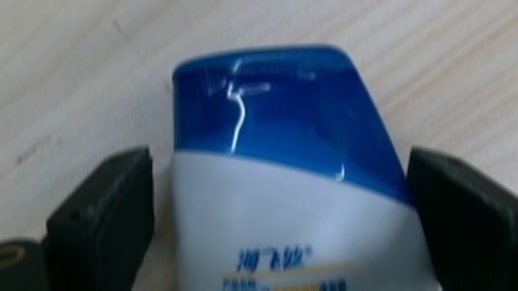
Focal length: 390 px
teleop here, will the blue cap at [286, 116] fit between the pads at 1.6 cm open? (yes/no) no
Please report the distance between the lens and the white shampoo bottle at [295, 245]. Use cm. 7.6 cm
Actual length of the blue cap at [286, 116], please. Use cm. 4.5 cm
